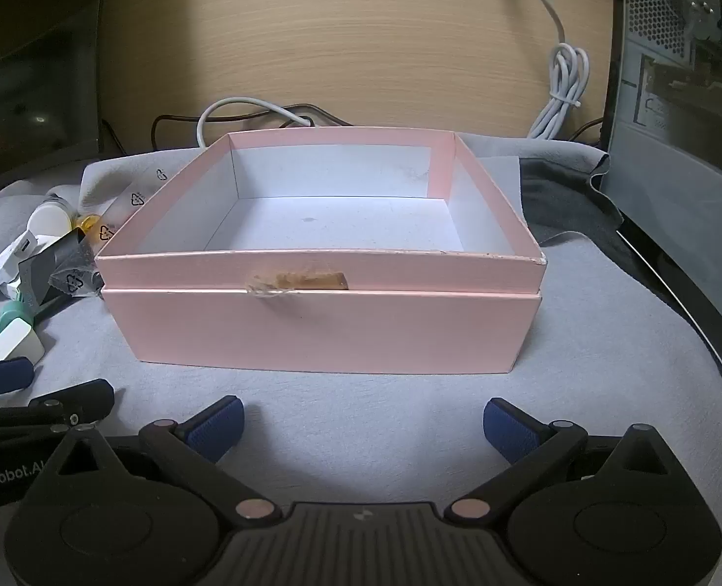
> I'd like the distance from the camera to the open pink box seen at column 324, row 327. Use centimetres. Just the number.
14.7
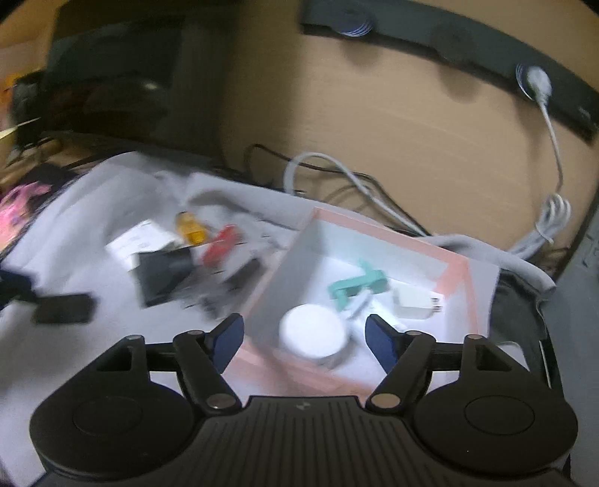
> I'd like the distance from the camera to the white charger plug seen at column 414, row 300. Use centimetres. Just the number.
29.2
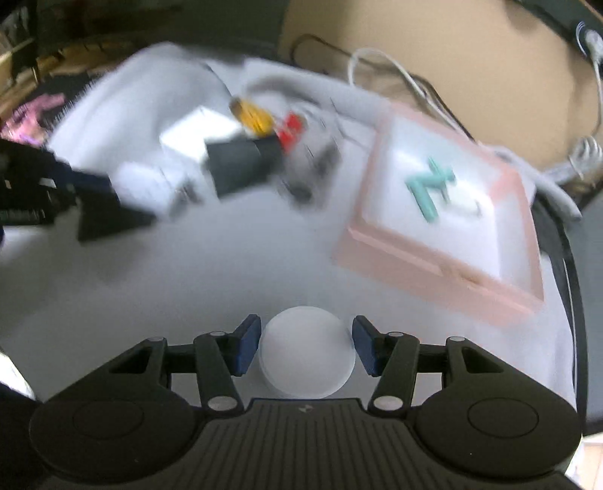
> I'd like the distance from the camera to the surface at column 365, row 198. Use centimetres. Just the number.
19.4
